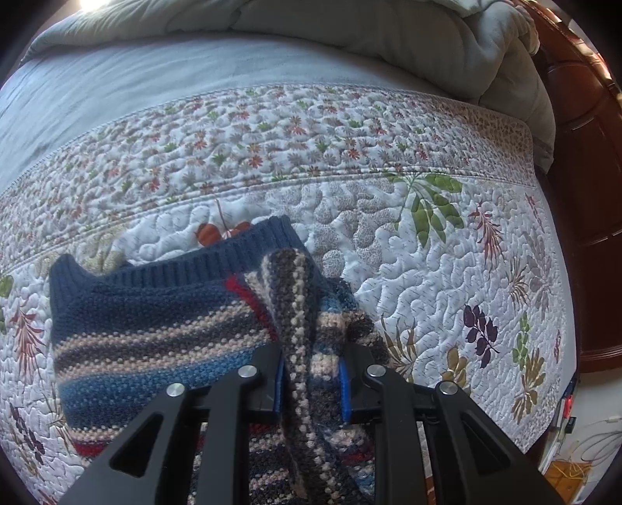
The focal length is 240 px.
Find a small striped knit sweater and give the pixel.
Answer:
(156,334)

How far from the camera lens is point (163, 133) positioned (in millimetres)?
195

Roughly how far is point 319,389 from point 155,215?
0.19 meters

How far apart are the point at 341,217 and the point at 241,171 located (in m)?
0.10

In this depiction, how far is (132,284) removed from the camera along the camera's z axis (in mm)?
144

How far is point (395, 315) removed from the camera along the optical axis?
20.4cm

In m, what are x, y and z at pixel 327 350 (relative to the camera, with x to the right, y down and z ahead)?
(0.007, 0.037, 0.100)

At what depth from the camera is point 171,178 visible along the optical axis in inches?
7.35

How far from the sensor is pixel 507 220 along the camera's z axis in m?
0.29

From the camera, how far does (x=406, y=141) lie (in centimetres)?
25.4

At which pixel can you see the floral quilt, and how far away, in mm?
[428,272], 224 mm

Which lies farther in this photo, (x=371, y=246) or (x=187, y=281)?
(x=371, y=246)

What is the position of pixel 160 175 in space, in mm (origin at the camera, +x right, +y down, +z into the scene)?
(-145, -86, 185)

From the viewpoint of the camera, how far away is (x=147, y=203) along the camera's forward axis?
0.18 m

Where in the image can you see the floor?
(575, 458)

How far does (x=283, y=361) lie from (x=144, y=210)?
188 mm

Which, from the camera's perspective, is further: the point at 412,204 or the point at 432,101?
the point at 432,101

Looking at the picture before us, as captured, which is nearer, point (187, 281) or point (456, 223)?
point (187, 281)

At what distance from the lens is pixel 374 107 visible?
0.26m

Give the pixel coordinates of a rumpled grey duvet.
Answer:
(389, 51)

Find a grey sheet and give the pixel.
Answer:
(117, 86)

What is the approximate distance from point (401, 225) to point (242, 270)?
0.16 m
